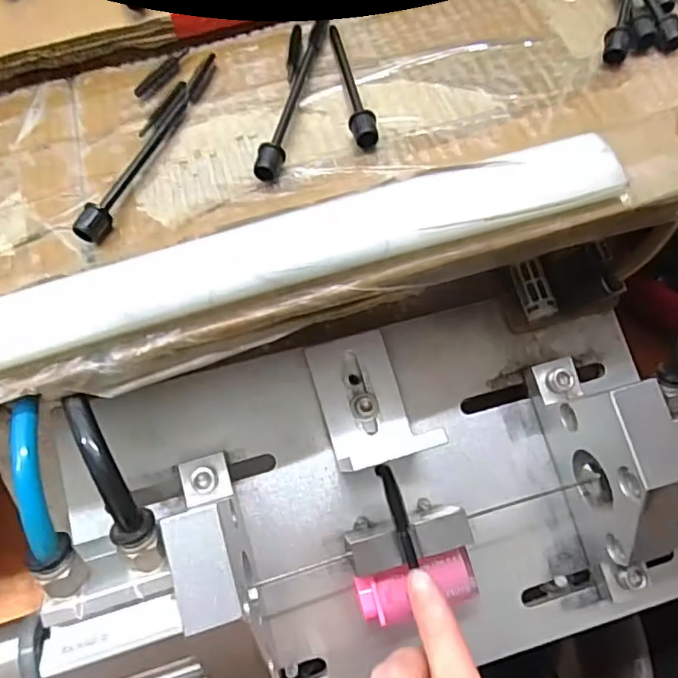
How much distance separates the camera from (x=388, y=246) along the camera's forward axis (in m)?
0.193

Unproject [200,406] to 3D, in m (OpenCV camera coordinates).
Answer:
(-0.064, 0.031, 0.262)

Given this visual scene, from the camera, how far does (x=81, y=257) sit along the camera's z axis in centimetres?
21.4

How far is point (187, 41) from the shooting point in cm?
26.1

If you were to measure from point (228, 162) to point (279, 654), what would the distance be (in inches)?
8.17

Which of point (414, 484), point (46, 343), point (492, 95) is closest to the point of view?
point (46, 343)

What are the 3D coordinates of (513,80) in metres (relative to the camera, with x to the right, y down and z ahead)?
(0.073, -0.109, 0.240)

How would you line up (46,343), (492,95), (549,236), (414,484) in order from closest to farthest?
(46,343) < (549,236) < (492,95) < (414,484)

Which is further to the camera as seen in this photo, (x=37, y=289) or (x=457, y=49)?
(x=457, y=49)

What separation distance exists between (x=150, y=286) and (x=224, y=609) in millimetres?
108

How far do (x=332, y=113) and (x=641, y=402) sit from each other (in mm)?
166

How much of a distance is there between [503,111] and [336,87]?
0.231 feet

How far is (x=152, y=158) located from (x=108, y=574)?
0.159 metres

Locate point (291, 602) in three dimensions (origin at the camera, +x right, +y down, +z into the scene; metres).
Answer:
(-0.021, 0.116, 0.250)

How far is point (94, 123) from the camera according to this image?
244 mm

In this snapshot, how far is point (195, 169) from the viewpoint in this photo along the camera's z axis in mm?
231

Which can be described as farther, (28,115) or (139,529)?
(28,115)

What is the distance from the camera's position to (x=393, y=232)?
0.635 feet

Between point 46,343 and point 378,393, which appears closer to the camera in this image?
point 46,343

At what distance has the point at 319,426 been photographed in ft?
0.868

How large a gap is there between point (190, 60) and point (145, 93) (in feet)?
0.086

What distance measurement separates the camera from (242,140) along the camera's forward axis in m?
0.235

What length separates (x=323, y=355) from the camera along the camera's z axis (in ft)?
0.884
